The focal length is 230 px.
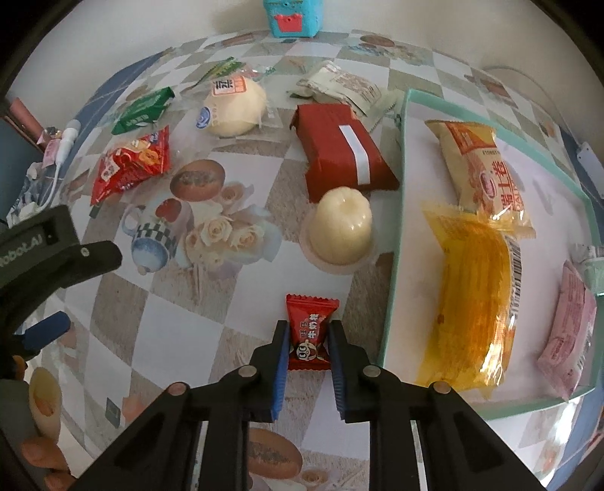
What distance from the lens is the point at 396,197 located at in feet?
0.48

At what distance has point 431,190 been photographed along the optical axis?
5.63 inches

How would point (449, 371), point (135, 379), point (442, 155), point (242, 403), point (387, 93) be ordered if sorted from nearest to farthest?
point (242, 403) < point (449, 371) < point (135, 379) < point (442, 155) < point (387, 93)

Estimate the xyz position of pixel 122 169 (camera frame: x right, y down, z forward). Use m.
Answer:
(-0.151, -0.080, 0.134)

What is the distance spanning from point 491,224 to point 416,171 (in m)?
0.07

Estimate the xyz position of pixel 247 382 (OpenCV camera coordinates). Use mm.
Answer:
(-20, 40, 71)

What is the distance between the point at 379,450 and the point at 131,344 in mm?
175

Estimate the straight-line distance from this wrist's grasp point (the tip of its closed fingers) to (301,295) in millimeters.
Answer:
21

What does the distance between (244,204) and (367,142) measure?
92 millimetres

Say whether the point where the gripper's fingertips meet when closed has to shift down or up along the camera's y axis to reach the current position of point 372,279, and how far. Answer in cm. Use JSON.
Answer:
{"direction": "up", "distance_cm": 2.8}

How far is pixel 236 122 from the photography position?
143mm

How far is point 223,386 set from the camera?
6.9cm

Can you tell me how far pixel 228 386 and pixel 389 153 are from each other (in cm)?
18.0

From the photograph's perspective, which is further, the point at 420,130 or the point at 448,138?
the point at 420,130

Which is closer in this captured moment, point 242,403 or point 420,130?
point 242,403

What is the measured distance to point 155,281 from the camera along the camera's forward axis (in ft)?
0.47

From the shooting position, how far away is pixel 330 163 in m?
0.13

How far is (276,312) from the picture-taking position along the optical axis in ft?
0.44

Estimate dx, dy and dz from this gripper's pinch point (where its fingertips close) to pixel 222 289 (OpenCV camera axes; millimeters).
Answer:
(-53, -22, 9)

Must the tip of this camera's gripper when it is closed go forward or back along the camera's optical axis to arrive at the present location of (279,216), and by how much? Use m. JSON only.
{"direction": "forward", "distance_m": 0.019}

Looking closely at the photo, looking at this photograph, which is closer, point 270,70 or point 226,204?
point 226,204

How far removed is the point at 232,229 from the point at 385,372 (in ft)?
0.41

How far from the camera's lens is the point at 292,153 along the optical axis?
0.16 metres

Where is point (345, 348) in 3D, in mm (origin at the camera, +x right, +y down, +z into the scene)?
(17, 35, 94)

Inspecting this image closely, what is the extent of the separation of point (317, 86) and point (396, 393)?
21.7cm

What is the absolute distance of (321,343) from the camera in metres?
0.11

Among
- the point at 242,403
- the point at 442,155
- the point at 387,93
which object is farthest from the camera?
the point at 387,93
